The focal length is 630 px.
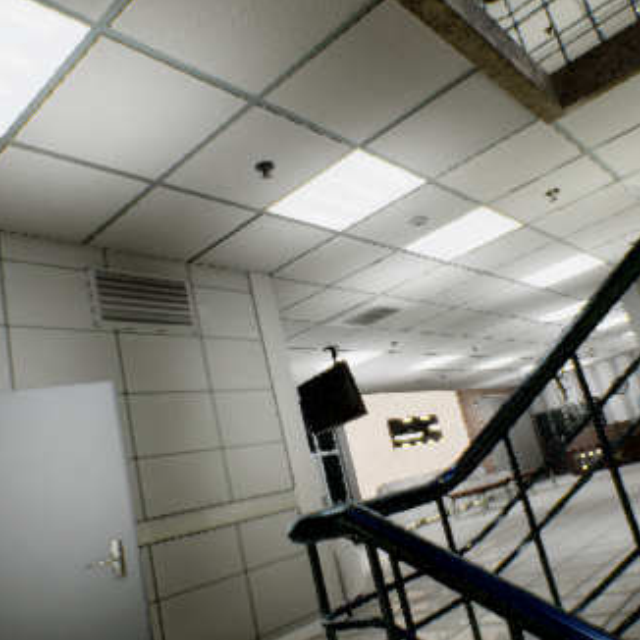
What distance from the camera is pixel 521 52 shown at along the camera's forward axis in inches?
161

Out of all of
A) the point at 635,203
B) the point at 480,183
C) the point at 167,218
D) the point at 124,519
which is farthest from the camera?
the point at 635,203

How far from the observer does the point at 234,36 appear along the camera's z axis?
3.16 meters

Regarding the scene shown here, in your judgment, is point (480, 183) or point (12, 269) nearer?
point (12, 269)

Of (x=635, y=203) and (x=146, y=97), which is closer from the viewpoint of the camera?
(x=146, y=97)

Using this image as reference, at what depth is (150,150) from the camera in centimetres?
390

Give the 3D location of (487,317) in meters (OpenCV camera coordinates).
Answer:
(2.83, -0.04, 10.56)

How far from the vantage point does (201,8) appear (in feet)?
9.68

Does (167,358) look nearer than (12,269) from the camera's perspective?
No

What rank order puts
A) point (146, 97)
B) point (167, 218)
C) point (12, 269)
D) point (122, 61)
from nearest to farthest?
point (122, 61) < point (146, 97) < point (12, 269) < point (167, 218)

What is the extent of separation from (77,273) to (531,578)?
443 cm

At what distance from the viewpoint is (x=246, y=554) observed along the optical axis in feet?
16.3

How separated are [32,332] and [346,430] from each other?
1084 cm

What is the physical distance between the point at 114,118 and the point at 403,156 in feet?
6.97

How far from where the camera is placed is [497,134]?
15.5ft

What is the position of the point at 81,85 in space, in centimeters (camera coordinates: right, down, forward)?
(-122, -120, 324)

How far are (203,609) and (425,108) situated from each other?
3820 millimetres

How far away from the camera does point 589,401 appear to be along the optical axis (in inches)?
70.4

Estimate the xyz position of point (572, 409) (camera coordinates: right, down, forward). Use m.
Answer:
(8.59, 3.05, 21.26)

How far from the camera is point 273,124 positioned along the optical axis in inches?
155

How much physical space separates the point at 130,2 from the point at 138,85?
0.55 m

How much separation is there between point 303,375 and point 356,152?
24.5 feet

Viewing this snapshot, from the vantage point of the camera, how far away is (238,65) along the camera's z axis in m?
3.37
